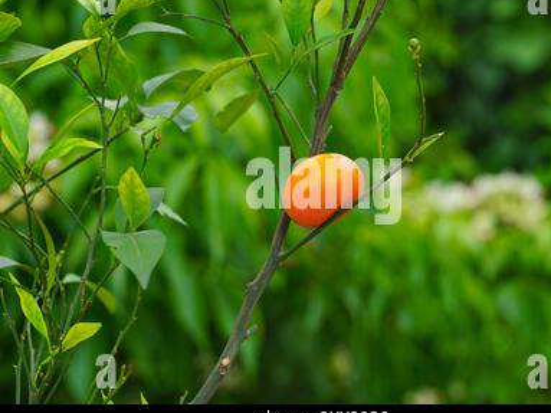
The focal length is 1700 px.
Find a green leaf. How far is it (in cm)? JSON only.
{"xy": [210, 79], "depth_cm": 102.1}
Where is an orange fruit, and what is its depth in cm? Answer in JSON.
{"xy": [321, 189], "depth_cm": 100.8}
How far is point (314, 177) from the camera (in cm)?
100.7
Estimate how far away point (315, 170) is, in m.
1.005
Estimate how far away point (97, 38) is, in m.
1.021
